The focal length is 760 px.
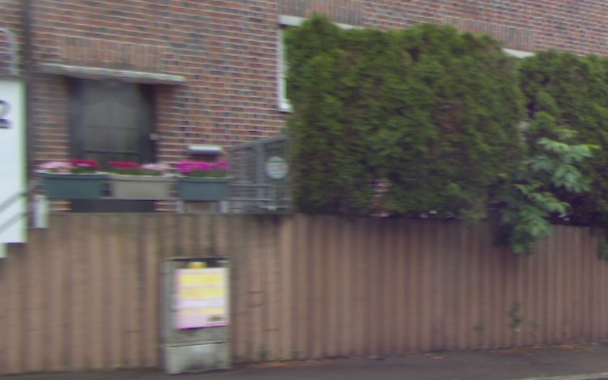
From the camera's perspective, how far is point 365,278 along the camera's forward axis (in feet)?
29.9

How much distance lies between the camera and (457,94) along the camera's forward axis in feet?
29.1

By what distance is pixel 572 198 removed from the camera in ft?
32.8

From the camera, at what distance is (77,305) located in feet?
26.7

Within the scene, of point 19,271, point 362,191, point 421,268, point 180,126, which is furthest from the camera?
point 180,126

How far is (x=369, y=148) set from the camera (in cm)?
850

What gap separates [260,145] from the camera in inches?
408

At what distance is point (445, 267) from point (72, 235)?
4.18 meters

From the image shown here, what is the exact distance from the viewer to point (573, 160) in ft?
29.7

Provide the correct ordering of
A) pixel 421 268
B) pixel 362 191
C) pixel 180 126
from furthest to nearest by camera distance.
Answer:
1. pixel 180 126
2. pixel 421 268
3. pixel 362 191

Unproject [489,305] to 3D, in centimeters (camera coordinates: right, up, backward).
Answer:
(238, -142, -965)

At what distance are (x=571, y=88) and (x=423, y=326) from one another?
11.6 ft

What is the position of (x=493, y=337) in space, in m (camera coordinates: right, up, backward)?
(2.44, -1.84, -9.64)

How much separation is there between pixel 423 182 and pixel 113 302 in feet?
11.4

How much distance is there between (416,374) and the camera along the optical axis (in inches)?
349

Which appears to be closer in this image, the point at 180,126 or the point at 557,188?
the point at 557,188

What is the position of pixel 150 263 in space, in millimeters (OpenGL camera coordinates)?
(-1509, -729, -8364)

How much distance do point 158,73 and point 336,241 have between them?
10.8ft

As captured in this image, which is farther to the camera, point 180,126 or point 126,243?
point 180,126

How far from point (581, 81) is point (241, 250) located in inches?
189

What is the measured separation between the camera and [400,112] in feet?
28.5

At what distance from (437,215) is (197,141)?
144 inches
